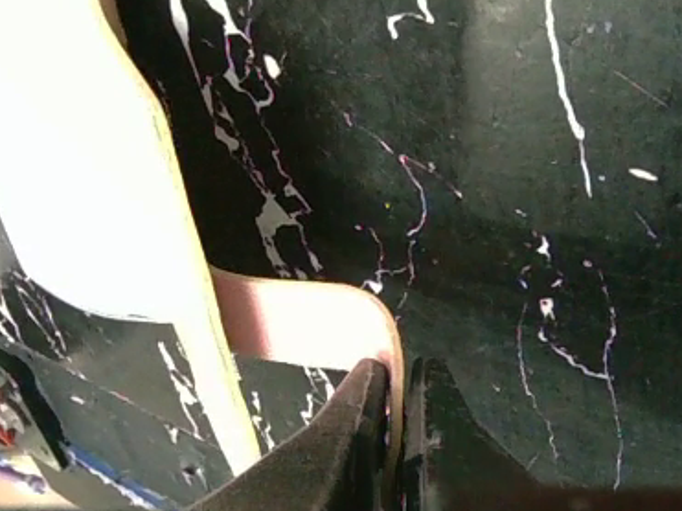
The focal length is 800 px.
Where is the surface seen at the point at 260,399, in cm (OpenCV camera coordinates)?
(-2.4, 4.4, 24.6)

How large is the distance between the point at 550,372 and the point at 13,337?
0.289 m

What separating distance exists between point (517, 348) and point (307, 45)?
7.2cm

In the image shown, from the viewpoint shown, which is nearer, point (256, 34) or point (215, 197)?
point (256, 34)

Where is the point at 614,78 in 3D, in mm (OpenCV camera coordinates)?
(41, -26, 115)

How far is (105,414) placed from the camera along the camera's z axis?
14.11 inches

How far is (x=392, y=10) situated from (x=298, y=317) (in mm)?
61

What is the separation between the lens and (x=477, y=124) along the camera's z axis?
0.136 metres

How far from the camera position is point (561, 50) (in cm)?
11.9

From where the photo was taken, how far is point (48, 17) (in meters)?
0.189

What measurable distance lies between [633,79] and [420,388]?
0.186ft

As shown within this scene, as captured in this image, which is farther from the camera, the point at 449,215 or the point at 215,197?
the point at 215,197

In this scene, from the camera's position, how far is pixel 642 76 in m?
0.111

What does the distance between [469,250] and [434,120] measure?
27 millimetres

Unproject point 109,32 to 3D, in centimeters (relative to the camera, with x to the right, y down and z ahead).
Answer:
(-5.0, -4.9, 18.3)

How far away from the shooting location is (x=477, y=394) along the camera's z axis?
0.570ft

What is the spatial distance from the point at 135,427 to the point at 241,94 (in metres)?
0.207

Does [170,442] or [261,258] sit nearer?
[261,258]

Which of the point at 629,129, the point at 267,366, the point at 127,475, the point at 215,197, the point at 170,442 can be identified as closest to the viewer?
the point at 629,129

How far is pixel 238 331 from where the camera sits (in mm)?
171

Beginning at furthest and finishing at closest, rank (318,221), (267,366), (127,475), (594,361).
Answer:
(127,475), (267,366), (318,221), (594,361)

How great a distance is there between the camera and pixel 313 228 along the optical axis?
0.602 ft

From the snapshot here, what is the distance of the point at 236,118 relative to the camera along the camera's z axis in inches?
7.16
